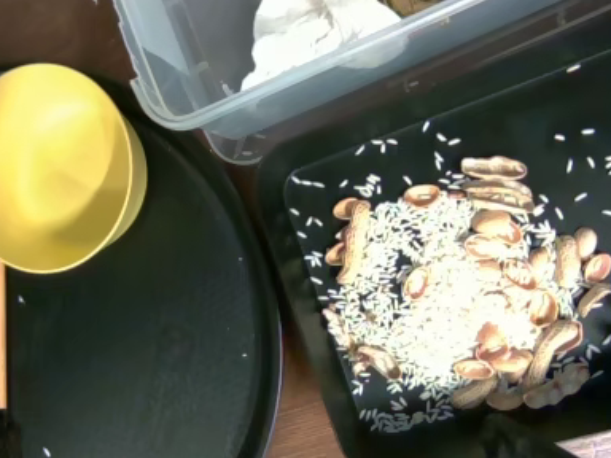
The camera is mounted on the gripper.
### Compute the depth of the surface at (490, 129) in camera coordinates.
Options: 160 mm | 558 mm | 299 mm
299 mm

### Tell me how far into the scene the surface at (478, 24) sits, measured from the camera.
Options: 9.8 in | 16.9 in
9.8 in

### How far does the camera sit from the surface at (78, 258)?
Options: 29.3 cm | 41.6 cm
29.3 cm

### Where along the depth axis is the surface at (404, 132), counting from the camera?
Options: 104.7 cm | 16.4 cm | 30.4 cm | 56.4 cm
30.4 cm

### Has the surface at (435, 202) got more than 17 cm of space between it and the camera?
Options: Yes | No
Yes

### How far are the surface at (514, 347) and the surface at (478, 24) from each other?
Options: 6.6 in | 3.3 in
6.6 in

